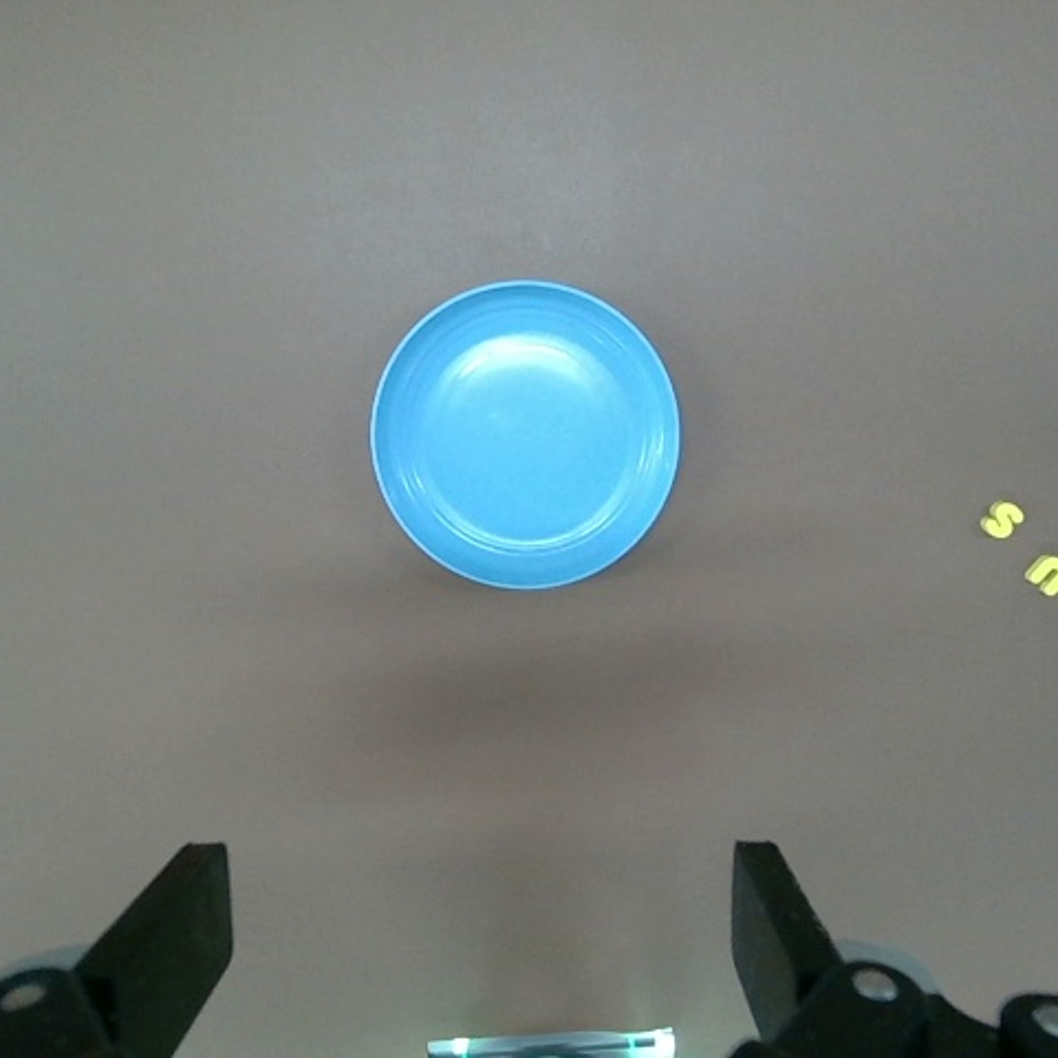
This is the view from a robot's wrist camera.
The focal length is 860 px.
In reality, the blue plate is 196 mm wide.
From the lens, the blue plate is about 563 mm away.
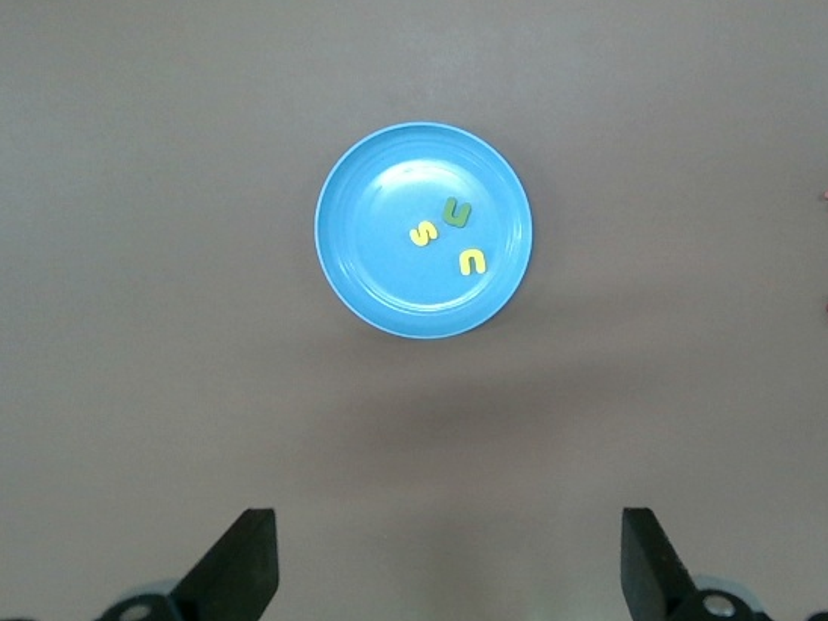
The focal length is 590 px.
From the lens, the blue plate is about 547 mm away.
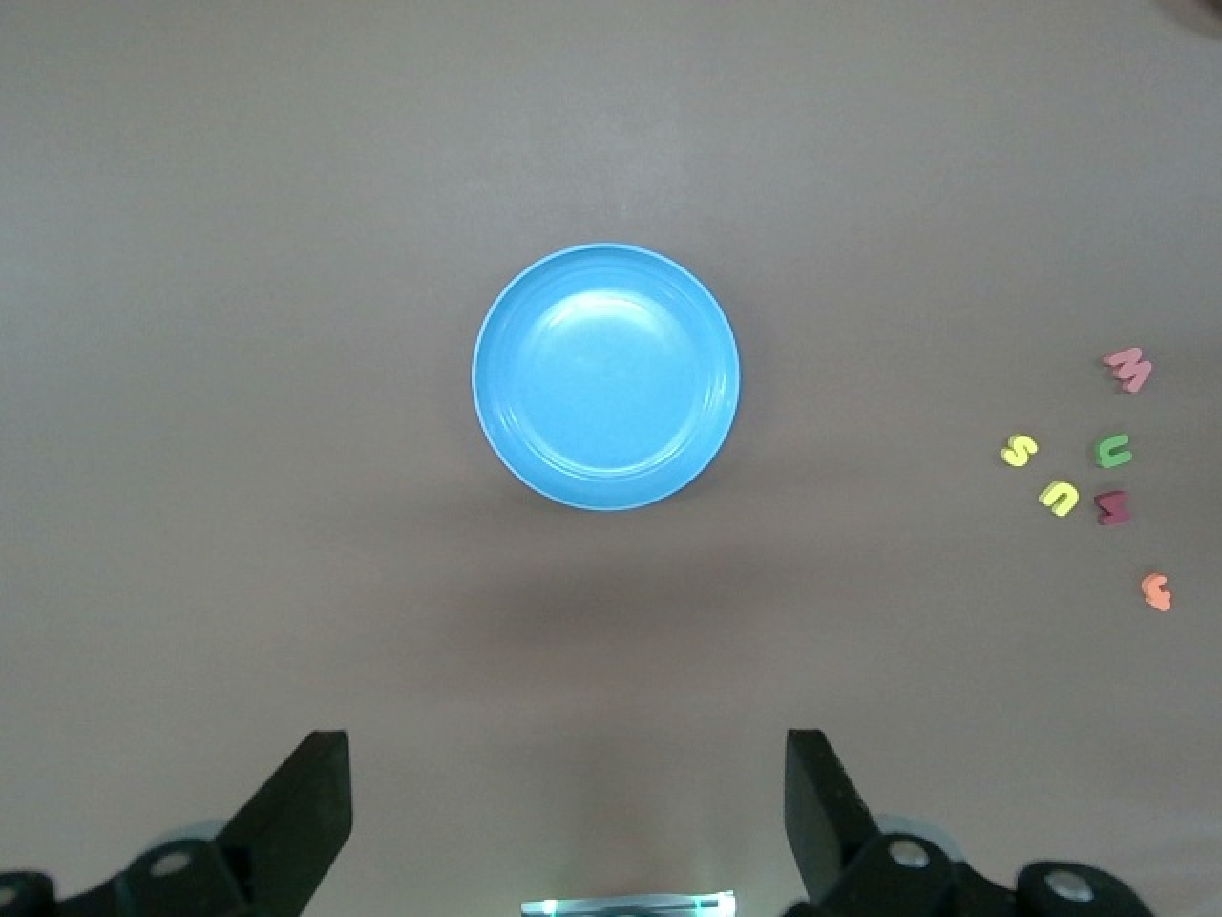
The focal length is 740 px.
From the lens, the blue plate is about 563 mm away.
